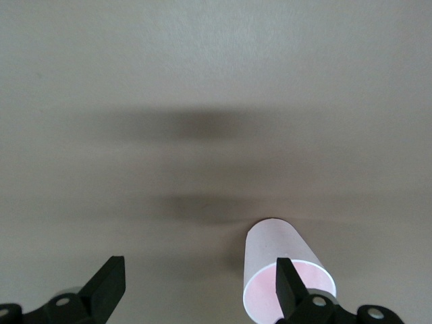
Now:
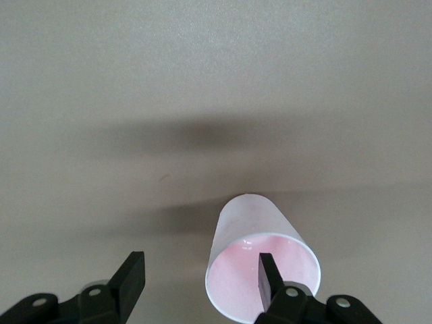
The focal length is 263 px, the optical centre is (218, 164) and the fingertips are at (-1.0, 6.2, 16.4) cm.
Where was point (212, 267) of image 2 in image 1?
[248, 288]
